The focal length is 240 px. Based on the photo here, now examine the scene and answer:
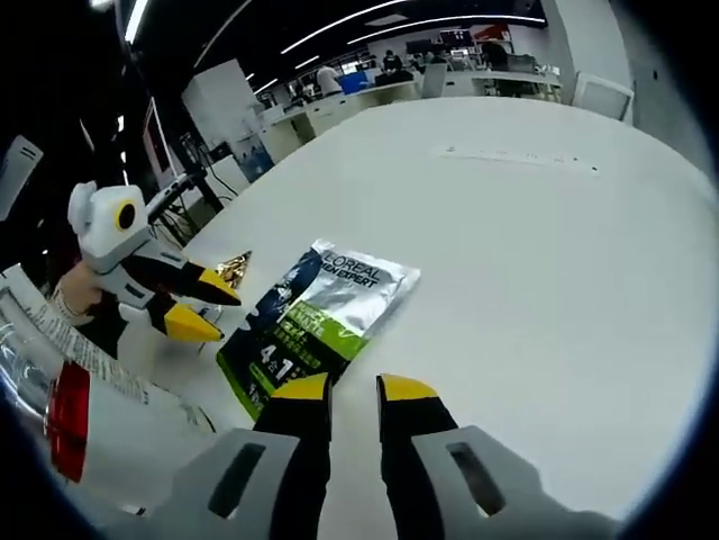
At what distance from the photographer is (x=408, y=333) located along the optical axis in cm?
14.4

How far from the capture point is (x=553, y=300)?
11.5 cm

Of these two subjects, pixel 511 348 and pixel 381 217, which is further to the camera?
pixel 381 217

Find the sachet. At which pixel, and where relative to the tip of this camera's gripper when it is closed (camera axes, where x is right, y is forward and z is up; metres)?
[320, 318], offset (-0.037, 0.042, 0.020)

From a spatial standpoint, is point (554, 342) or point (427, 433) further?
point (554, 342)

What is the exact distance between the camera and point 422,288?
0.534 ft

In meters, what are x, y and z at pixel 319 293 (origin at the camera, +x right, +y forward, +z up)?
(-0.029, 0.189, -0.018)

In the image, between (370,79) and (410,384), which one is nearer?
(410,384)

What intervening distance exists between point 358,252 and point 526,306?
0.145 m

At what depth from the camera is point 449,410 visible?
0.103 metres

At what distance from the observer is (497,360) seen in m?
0.110

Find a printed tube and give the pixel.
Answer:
[84, 349]

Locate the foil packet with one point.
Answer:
(234, 268)

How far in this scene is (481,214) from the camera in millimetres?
193

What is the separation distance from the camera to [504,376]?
0.102m

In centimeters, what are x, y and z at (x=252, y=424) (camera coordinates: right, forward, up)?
(-7.2, 13.0, -10.8)

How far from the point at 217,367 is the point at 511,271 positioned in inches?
9.98

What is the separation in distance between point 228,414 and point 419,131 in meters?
0.529

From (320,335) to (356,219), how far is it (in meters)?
0.138

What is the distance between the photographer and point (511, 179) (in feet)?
0.698
